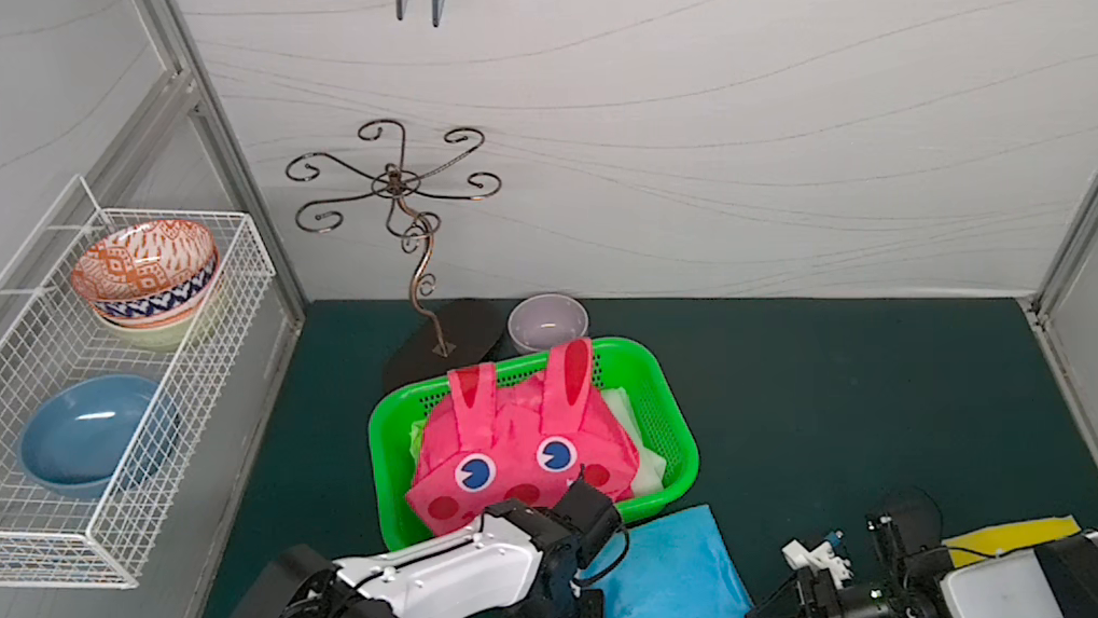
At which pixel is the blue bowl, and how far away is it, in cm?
(75, 435), 67.3 cm
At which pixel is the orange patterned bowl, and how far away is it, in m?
(141, 274), 0.747 m
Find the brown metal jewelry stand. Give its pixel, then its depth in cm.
(401, 189), 92.3 cm
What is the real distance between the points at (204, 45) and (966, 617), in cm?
103.5
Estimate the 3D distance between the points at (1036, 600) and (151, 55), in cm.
106.4
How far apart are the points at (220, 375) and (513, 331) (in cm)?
45.2
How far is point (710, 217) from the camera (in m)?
1.16
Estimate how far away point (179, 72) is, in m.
0.93
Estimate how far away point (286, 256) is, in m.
1.17
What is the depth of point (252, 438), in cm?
113.2
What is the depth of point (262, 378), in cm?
118.3
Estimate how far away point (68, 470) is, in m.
0.65
